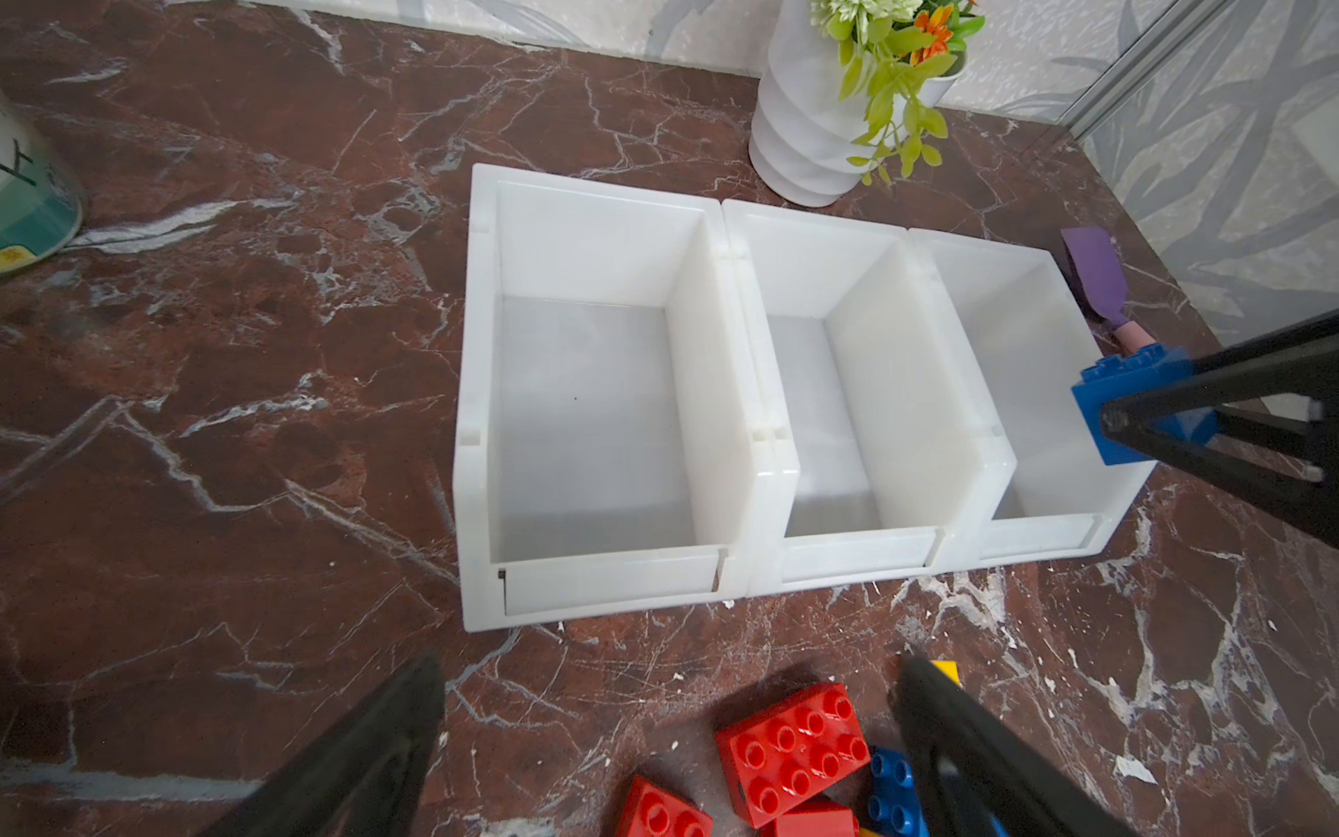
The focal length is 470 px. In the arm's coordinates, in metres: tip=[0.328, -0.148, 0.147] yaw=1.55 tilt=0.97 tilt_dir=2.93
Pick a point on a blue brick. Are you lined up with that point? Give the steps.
Blue brick: pixel (1100, 400)
Where the gripper would land, going straight down: (578, 683)
Gap right in the image ≈ 0.223 m
Gap up in the image ≈ 0.109 m
Image right, in the arm's axes = (cos(yaw), sin(yaw)) = (cos(1.55), sin(1.55)) = (0.021, 1.000)
Image up, in the arm's axes = (-sin(yaw), cos(yaw)) = (-1.000, 0.021)
Move = gap right · image right + gap up · image up = 0.223 · (0.021, 1.000) + 0.109 · (-1.000, 0.021) = (-0.104, 0.225) m
Goal = tip + move = (0.328, -0.148) + (-0.104, 0.225) = (0.224, 0.077) m
Length of the move = √((-0.104)² + 0.225²) = 0.248 m
Lined up (within 0.02 m)? 0.248 ≥ 0.02, so no
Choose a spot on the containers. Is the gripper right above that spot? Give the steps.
Containers: pixel (593, 187)
Where the gripper would land, going straight down: (578, 683)
Gap right in the image ≈ -0.018 m, after correcting for the viewing angle (in raw pixels, the point is right of the landing spot)
Gap up in the image ≈ 0.197 m
Image right, in the arm's axes = (cos(yaw), sin(yaw)) = (cos(1.55), sin(1.55)) = (0.021, 1.000)
Image up, in the arm's axes = (-sin(yaw), cos(yaw)) = (-1.000, 0.021)
Move = gap right · image right + gap up · image up = -0.018 · (0.021, 1.000) + 0.197 · (-1.000, 0.021) = (-0.197, -0.014) m
Goal = tip + move = (0.328, -0.148) + (-0.197, -0.014) = (0.131, -0.162) m
Length of the move = √((-0.197)² + (-0.014)²) = 0.197 m
Lined up (within 0.02 m)? 0.197 ≥ 0.02, so no
